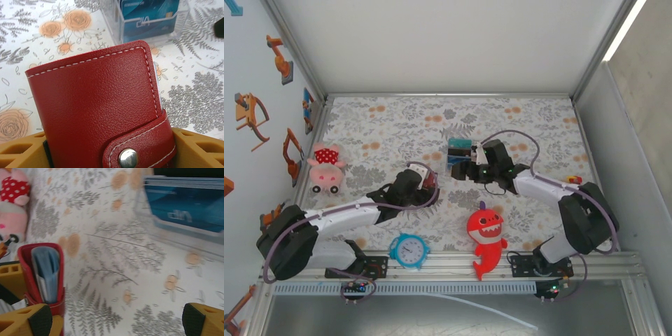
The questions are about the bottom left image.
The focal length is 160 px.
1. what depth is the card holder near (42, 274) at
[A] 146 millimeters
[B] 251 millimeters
A
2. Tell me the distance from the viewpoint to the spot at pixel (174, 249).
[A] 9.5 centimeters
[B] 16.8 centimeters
B
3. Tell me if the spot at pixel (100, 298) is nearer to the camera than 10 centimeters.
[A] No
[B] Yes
A
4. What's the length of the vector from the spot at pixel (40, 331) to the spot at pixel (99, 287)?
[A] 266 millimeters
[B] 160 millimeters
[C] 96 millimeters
B
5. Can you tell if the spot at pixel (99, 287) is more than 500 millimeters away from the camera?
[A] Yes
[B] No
B
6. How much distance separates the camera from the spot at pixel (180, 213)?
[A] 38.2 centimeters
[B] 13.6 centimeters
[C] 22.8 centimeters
B
